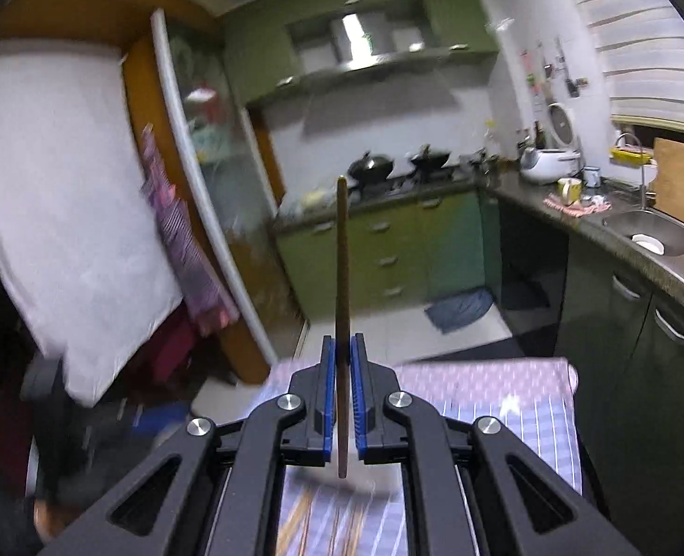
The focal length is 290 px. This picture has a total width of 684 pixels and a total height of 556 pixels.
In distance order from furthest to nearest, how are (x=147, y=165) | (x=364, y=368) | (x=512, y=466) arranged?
(x=147, y=165)
(x=364, y=368)
(x=512, y=466)

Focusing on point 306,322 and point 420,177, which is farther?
point 306,322

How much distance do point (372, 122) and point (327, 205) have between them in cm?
72.9

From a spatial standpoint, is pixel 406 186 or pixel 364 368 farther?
pixel 406 186

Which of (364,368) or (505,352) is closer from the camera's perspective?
(364,368)

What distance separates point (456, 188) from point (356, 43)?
1.15 m

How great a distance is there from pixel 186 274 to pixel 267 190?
88.1 centimetres

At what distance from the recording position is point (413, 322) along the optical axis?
71.77 inches

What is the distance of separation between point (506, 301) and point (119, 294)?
191.3 cm

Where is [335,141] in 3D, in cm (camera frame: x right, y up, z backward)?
(-4.2, 99.7, -195.1)

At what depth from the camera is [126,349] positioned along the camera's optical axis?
0.86m

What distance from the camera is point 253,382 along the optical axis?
5.265ft

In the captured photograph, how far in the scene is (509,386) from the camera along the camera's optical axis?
0.41m

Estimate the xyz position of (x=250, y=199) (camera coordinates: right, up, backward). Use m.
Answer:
(-0.532, 0.454, -1.577)

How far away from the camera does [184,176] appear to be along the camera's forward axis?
108.0cm

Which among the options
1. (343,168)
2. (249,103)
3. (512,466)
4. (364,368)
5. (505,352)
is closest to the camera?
(512,466)

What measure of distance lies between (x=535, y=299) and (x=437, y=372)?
91.6 centimetres

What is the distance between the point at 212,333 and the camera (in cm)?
146.5

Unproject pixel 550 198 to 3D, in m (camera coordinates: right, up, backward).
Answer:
(0.821, 0.313, -0.887)

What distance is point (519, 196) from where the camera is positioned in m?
1.05

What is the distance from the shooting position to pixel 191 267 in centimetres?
117.2

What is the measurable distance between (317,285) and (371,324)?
0.45m

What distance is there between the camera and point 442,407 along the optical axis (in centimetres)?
42.0
